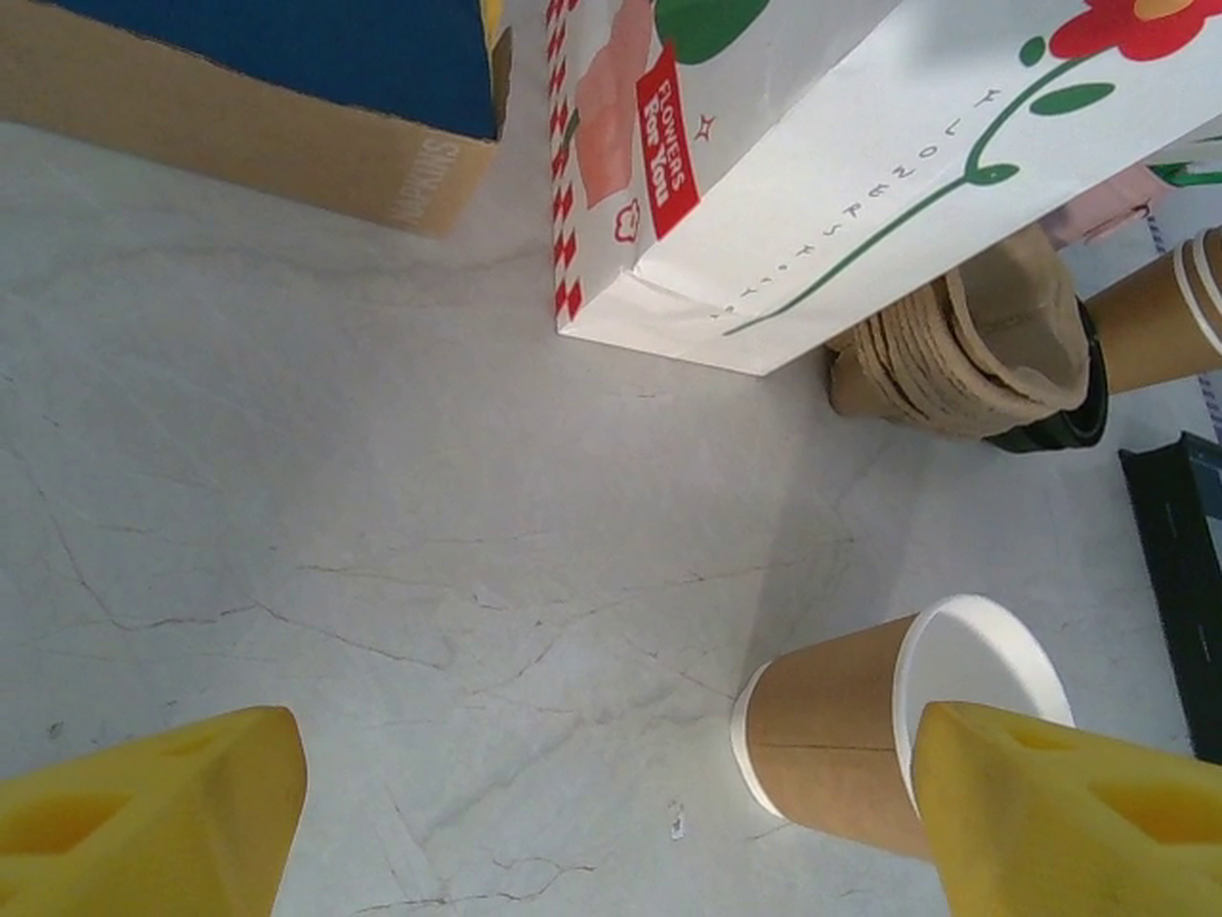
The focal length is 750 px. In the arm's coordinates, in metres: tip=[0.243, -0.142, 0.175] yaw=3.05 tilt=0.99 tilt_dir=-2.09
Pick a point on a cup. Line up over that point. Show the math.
Cup: at (825, 721)
Going straight down, the gripper lands at: (314, 767)
Offset right in the picture ≈ 0.146 m
Offset up in the picture ≈ 0.013 m
Picture right, in the arm's axes = (cos(yaw), sin(yaw)) = (cos(3.05), sin(3.05)) = (-0.996, 0.091)
Picture up, in the arm's axes = (-sin(yaw), cos(yaw)) = (-0.091, -0.996)
Move = offset right × picture right + offset up × picture up = 0.146 × (-0.996, 0.091) + 0.013 × (-0.091, -0.996) = (-0.147, 0.000) m
Goal = tip + move = (0.243, -0.142) + (-0.147, 0.000) = (0.096, -0.142) m
Distance to move = √((-0.147)² + 0.000²) = 0.147 m
Lined up before the move (within 0.02 m)? 0.147 ≥ 0.02, so no
